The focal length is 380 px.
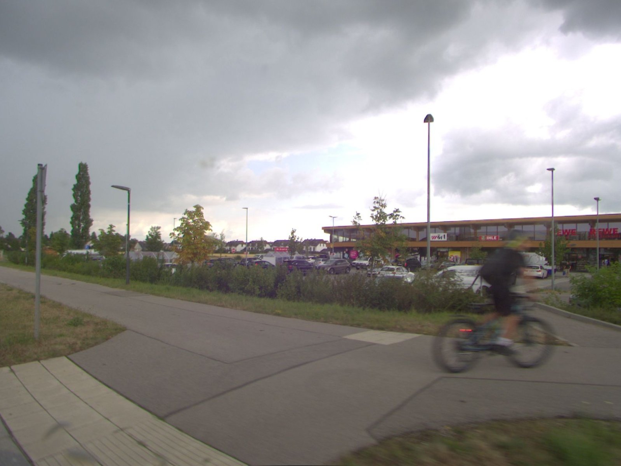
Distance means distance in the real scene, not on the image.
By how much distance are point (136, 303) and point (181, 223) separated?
1383 cm

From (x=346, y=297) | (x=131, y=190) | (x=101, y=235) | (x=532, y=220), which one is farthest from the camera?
(x=532, y=220)

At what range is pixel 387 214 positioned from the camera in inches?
573

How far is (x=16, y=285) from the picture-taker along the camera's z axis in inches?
605

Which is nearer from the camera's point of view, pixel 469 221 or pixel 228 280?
pixel 228 280

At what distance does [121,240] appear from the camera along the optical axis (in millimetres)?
32845

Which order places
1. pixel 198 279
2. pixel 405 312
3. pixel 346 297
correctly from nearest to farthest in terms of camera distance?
1. pixel 405 312
2. pixel 346 297
3. pixel 198 279

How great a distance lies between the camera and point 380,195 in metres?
14.7

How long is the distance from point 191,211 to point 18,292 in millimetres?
11613

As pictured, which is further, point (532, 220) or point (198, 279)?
point (532, 220)

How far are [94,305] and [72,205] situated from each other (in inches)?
2825

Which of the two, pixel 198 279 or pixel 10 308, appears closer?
pixel 10 308

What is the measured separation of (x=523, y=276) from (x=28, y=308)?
32.9 feet

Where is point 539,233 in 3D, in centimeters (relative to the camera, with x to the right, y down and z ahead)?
(3802, 6, 6451)

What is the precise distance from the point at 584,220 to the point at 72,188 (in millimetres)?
86683

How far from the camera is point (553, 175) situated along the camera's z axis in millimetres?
27561

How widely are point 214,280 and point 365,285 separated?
24.4 ft

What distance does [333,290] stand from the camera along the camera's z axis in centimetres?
1388

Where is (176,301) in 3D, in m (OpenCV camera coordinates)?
(-3.95, 1.93, 11.04)

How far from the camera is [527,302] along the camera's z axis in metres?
4.32

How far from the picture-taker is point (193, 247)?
21840mm

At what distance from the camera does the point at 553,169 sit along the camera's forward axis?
89.5 feet

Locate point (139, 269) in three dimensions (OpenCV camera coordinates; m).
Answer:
(-9.96, 2.05, 21.79)
